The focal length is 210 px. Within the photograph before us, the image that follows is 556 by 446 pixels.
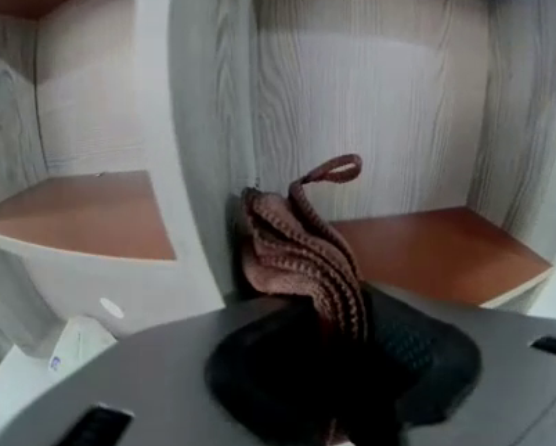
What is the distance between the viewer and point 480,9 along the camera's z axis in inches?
2.91

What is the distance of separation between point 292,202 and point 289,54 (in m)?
0.13

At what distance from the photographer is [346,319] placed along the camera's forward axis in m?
0.10

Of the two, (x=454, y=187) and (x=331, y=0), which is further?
(x=454, y=187)

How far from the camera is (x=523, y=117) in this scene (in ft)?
0.29

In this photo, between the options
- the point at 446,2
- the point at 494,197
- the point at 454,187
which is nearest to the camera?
the point at 446,2

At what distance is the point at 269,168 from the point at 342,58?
120 mm

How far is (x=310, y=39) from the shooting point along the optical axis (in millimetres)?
132

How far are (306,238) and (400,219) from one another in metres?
0.16

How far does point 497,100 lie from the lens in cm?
11.1

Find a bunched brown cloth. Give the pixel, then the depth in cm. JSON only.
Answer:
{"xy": [300, 247], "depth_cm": 9.3}

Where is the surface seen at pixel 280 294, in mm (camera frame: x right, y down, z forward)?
(0, 34, 103)

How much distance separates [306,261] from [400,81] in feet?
0.59

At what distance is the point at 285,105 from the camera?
164 mm

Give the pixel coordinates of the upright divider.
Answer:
(198,101)

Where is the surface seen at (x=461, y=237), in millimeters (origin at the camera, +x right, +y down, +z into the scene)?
(176, 23, 157)

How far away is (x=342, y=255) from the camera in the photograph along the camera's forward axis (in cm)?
9.2

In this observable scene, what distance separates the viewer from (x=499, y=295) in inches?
3.77

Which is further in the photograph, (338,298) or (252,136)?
(252,136)
